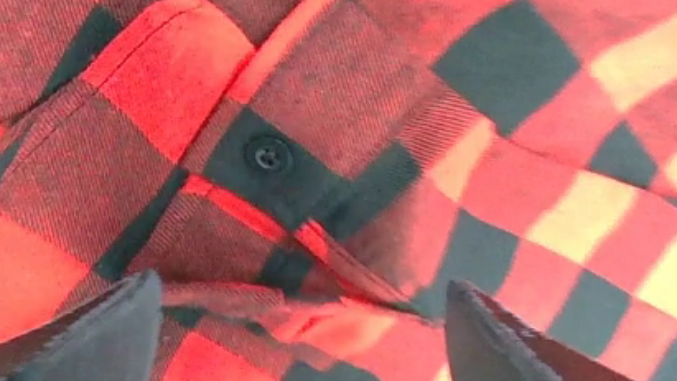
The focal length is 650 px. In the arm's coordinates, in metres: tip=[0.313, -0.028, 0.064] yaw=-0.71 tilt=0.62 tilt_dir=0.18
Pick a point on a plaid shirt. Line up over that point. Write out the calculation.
Plaid shirt: pixel (318, 68)
Going straight down, the gripper lands at: (246, 220)
Error right in the picture ≈ 0.021 m
Error up in the picture ≈ 0.042 m
Picture right, in the arm's axes = (cos(yaw), sin(yaw)) = (cos(-0.71), sin(-0.71)) = (0.758, -0.652)
Picture up, in the arm's axes = (-sin(yaw), cos(yaw)) = (0.652, 0.758)
Move = error right · picture right + error up · picture up = 0.021 · (0.758, -0.652) + 0.042 · (0.652, 0.758) = (0.043, 0.018) m
Target = tip + move = (0.313, -0.028) + (0.043, 0.018) = (0.356, -0.010) m
Distance to move = √(0.043² + 0.018²) = 0.047 m
Already lined up (within 0.02 m)? 0.047 ≥ 0.02, so no
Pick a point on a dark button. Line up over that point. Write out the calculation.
Dark button: pixel (267, 152)
Going straight down, the gripper lands at: (246, 220)
Error right in the picture ≈ 0.007 m
Error up in the picture ≈ 0.019 m
Picture right, in the arm's axes = (cos(yaw), sin(yaw)) = (cos(-0.71), sin(-0.71)) = (0.758, -0.652)
Picture up, in the arm's axes = (-sin(yaw), cos(yaw)) = (0.652, 0.758)
Move = error right · picture right + error up · picture up = 0.007 · (0.758, -0.652) + 0.019 · (0.652, 0.758) = (0.018, 0.010) m
Target = tip + move = (0.313, -0.028) + (0.018, 0.010) = (0.331, -0.018) m
Distance to move = √(0.018² + 0.010²) = 0.021 m
Already lined up (within 0.02 m)? 0.021 ≥ 0.02, so no
